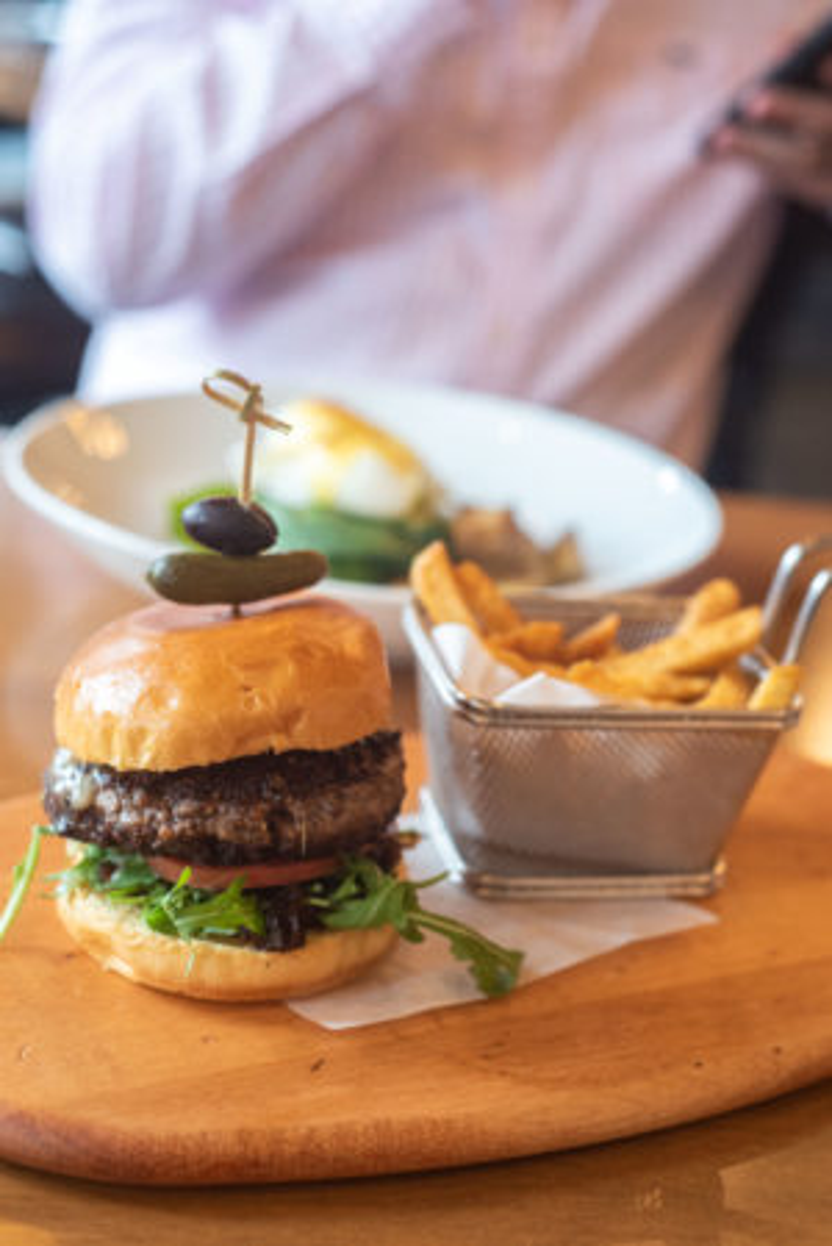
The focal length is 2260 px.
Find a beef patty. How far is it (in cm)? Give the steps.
Position in the image: (234, 803)
Edge pixels: (48, 814), (403, 795)
Size in the image = sqrt((403 - 48)^2 + (814 - 795)^2) = 356 px
Physical size ≈ 10.4 cm
Distance from the camera = focal length * physical size / size in the image = 2260 * 10.4 / 356 = 66.0 cm
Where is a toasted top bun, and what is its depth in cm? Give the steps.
Position in the image: (223, 684)
Edge pixels: (56, 703), (386, 667)
Size in the image = sqrt((386 - 56)^2 + (703 - 667)^2) = 332 px
Physical size ≈ 9.7 cm
Distance from the camera = focal length * physical size / size in the image = 2260 * 9.7 / 332 = 66.0 cm
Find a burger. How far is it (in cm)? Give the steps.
Position in the image: (228, 797)
Edge pixels: (226, 609), (234, 1000)
Size in the image = sqrt((234 - 226)^2 + (1000 - 609)^2) = 391 px
Physical size ≈ 11.5 cm
Distance from the camera = focal length * physical size / size in the image = 2260 * 11.5 / 391 = 66.5 cm
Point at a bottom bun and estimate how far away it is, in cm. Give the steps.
Position in the image: (217, 958)
Edge pixels: (67, 931), (361, 972)
Size in the image = sqrt((361 - 67)^2 + (972 - 931)^2) = 297 px
Physical size ≈ 8.7 cm
Distance from the camera = focal length * physical size / size in the image = 2260 * 8.7 / 297 = 66.2 cm
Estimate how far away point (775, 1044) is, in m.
0.66
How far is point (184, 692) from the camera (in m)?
0.65
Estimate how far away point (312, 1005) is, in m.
0.67
